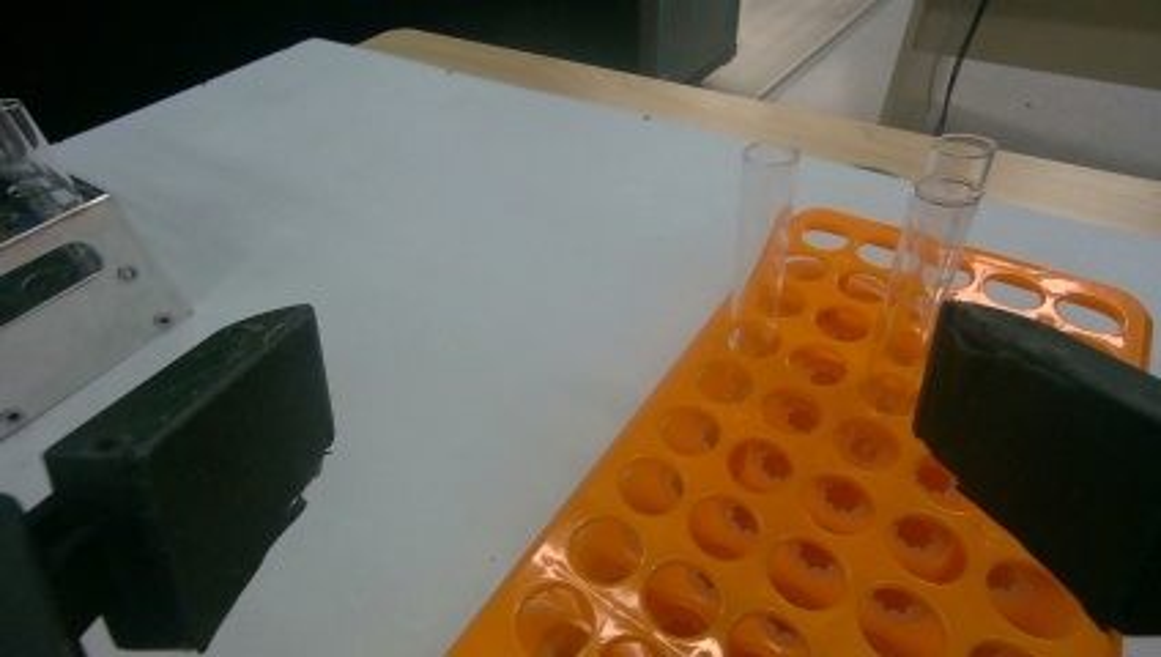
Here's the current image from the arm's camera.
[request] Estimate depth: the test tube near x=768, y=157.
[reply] 6.4 inches.
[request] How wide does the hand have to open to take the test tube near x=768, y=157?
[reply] 0.6 inches.
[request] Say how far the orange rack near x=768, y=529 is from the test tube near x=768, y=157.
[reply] 3.9 inches.
